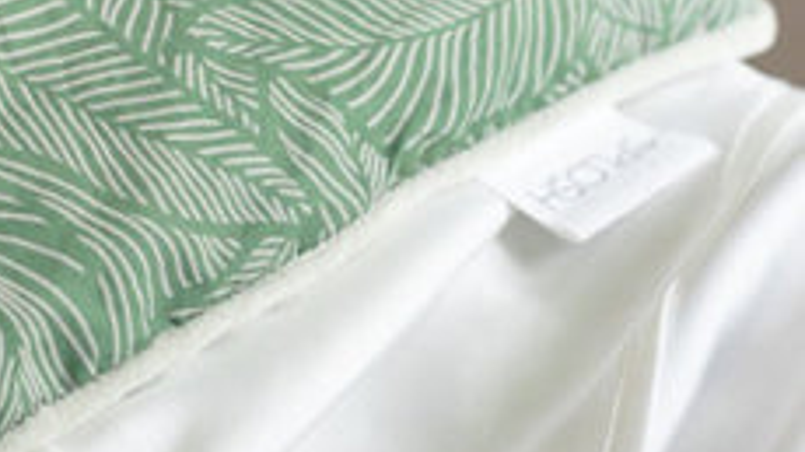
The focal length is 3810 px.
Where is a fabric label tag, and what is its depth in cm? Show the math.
Position in the image: (596, 173)
Opposite edges: (495, 190), (712, 145)
Apparent size = sqrt((712 - 495)^2 + (190 - 145)^2) = 222 px
Physical size ≈ 3.3 cm
Distance = focal length * physical size / apparent size = 3810 * 3.3 / 222 = 56.6 cm
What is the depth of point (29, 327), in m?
0.515
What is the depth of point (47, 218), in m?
0.526
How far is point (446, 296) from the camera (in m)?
0.554
